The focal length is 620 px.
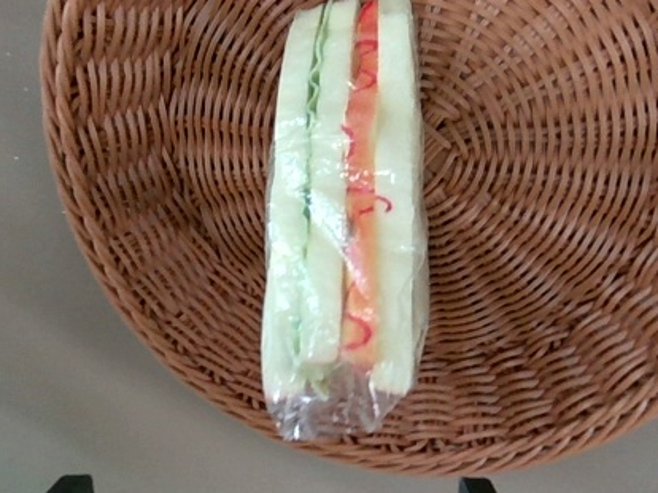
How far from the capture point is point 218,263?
0.314m

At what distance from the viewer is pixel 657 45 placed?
0.239 m

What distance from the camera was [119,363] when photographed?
0.367 m

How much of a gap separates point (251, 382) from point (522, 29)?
196mm

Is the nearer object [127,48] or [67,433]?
[127,48]

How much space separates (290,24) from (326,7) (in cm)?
2.5

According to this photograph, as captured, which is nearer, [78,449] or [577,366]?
[577,366]

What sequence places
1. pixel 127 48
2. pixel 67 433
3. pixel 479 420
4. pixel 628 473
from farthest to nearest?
1. pixel 67 433
2. pixel 628 473
3. pixel 479 420
4. pixel 127 48

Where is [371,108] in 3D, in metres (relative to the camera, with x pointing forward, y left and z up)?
(0.213, -0.014, 0.046)

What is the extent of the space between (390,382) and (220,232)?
0.485 feet

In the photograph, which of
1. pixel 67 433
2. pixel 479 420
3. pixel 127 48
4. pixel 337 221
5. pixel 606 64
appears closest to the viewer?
pixel 337 221

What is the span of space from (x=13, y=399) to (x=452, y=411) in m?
0.288

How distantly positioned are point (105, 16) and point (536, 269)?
212 mm

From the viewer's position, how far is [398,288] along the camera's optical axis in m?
0.195

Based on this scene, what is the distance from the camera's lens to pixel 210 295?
307 mm

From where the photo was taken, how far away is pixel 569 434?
0.862 ft

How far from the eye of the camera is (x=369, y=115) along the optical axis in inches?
8.34

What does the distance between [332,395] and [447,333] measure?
0.126m

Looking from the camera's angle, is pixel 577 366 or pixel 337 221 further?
pixel 577 366

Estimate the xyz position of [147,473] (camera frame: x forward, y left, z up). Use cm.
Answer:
(40.1, 12.2, -15.1)

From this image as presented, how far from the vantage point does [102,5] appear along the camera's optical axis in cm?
24.4

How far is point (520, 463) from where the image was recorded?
0.895 feet

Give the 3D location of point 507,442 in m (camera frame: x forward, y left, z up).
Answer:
(0.274, -0.081, -0.089)
